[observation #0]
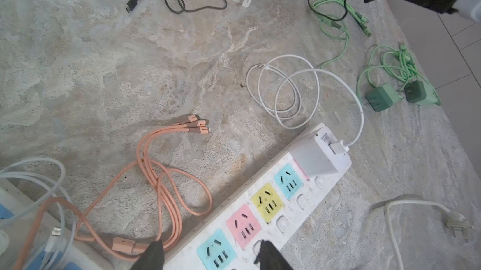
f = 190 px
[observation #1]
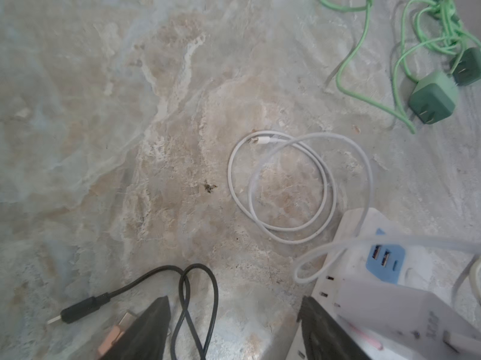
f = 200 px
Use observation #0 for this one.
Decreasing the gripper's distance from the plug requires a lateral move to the left.
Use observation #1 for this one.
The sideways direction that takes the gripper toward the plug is right.
